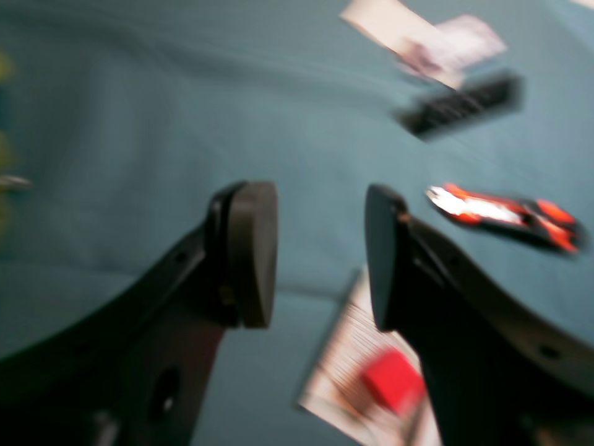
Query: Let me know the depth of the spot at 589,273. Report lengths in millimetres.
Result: About 331 mm.
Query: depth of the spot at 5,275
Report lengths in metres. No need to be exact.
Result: Its depth is about 0.24 m.
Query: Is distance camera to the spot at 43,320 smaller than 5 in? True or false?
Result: false
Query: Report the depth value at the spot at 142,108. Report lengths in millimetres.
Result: Roughly 305 mm from the viewpoint.
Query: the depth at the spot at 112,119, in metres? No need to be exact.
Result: 0.30 m or so.
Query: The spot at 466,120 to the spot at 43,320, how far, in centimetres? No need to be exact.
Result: It comes to 42 cm.
